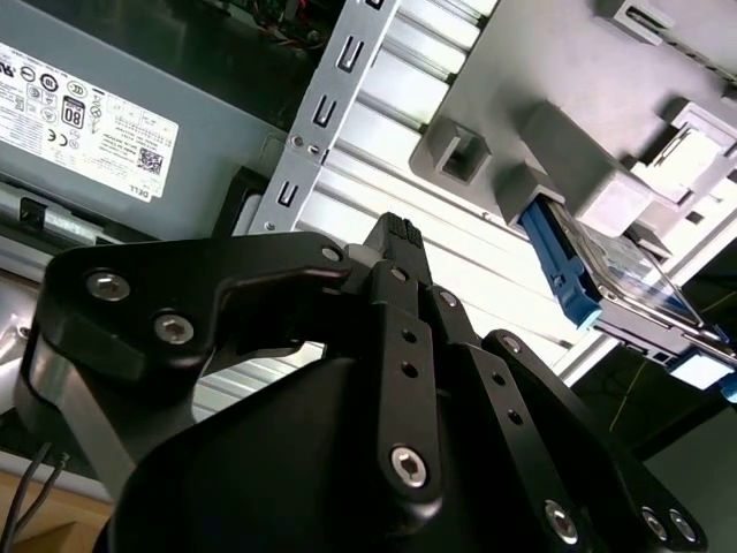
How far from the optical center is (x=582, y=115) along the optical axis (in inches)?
12.73

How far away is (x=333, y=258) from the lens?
115 millimetres

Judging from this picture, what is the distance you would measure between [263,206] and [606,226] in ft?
0.530

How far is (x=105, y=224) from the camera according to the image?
21.3 cm

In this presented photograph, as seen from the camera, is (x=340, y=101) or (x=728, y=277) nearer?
(x=340, y=101)

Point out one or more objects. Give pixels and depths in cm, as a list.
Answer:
- disk [632,273]: 27.7 cm

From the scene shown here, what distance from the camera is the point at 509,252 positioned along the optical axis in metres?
0.398

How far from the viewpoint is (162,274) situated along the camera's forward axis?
0.266 ft

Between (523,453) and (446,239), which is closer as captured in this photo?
(523,453)

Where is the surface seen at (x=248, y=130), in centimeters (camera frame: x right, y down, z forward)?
(-5.0, -6.0, 18.9)

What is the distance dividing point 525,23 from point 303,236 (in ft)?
0.867

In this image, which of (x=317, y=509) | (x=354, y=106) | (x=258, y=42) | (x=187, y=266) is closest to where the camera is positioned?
(x=317, y=509)

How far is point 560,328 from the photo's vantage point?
17.40 inches

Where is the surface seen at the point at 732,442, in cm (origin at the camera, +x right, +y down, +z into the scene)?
(121.4, 55.9, 149.6)

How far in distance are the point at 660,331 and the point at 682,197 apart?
0.158 meters

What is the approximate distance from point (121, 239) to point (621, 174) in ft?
0.763

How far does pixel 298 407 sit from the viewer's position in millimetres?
75

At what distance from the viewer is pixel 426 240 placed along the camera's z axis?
1.297 feet
